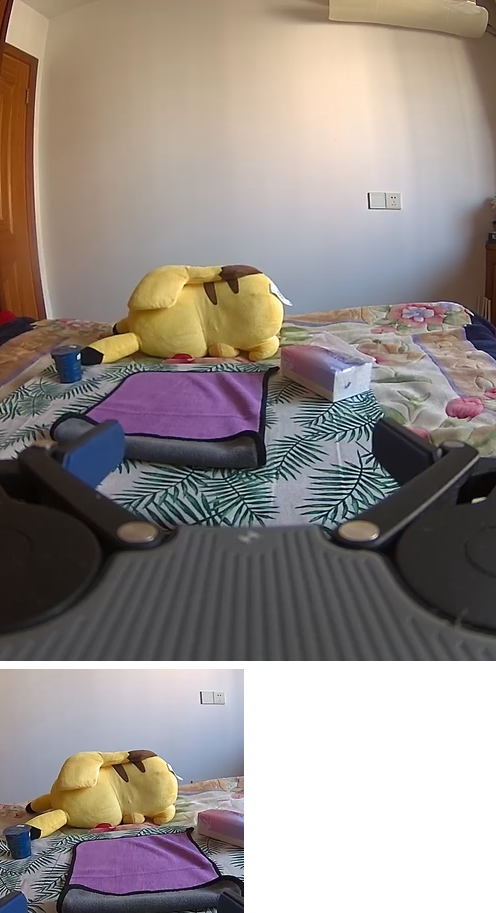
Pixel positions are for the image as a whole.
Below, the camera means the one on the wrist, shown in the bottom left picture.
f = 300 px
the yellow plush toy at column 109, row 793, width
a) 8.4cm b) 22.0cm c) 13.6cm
b)
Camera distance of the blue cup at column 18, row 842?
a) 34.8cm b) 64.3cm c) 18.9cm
b)
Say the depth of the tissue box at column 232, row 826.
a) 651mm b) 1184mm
a)
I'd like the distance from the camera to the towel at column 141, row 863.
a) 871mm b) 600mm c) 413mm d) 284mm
b)
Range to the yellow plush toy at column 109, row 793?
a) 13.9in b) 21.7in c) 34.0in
c)
